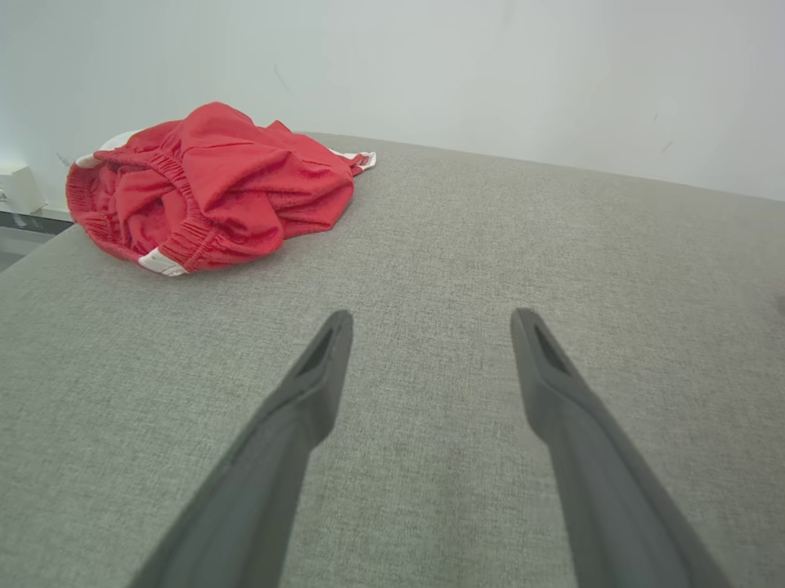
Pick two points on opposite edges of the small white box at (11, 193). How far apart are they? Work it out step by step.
Actual span ≈ 9.2 cm
Edges: (5, 162), (15, 212)
Span in pixels = √((15 − 5)² + (212 − 162)²) = 51 px
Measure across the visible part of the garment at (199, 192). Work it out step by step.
Actual span ≈ 17.7 cm
Edges: (87, 232), (326, 148)
Span in pixels = √((326 − 87)² + (232 − 148)²) = 253 px
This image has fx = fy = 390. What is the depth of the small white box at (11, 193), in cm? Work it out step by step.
Depth = focal length × actual span / span in pixels = 390 × 9.2 / 51 = 70.4 cm
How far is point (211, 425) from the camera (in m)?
0.173
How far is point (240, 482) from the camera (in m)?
0.062
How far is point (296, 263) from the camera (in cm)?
24.6
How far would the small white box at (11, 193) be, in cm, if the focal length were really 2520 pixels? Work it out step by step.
Depth = focal length × actual span / span in pixels = 2520 × 9.2 / 51 = 454.6 cm
